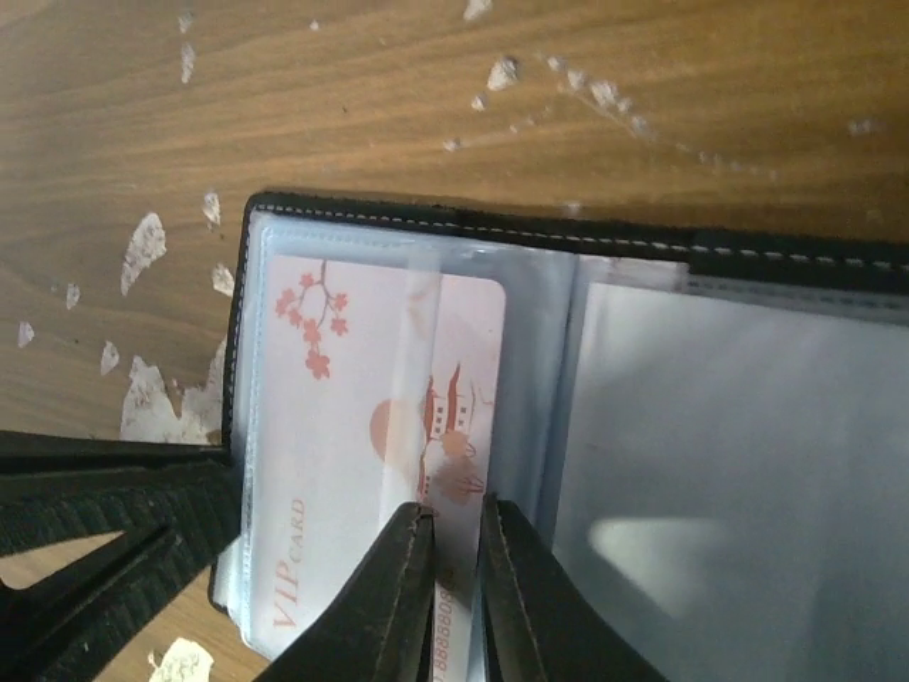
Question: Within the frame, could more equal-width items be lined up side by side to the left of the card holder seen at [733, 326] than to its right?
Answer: yes

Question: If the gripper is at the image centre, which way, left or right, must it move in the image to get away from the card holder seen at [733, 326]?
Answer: left

